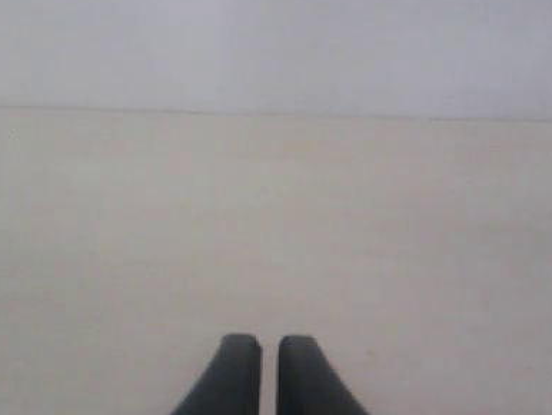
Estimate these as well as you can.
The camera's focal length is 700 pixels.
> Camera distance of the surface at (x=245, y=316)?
About 45.3 cm.
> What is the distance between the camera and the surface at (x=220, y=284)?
About 48.5 cm from the camera.
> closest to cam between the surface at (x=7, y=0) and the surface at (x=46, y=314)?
That would be the surface at (x=46, y=314).
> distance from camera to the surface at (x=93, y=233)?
The surface at (x=93, y=233) sits about 55.0 cm away.
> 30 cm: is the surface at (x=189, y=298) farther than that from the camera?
yes
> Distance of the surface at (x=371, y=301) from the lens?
Estimated at 45.9 cm.
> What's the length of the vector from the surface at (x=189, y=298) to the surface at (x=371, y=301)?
Estimated: 12.1 cm.
